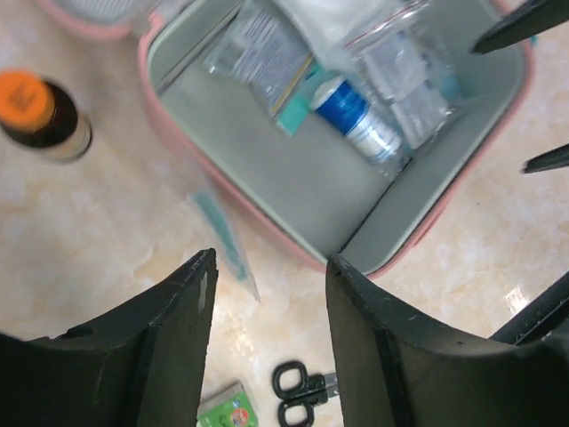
**Work out how far the spot at (559, 238) is from the camera's viewpoint. Answer in a sentence.**
It's roughly 43.9 centimetres from the lens.

**Work out how far the spot at (51, 110) is from the camera's viewpoint. Answer in a sentence.**
It's roughly 20.7 centimetres from the lens.

**Work out how far the spot at (238, 279) is from the camera's viewpoint. Answer in a sentence.**
It's roughly 32.7 centimetres from the lens.

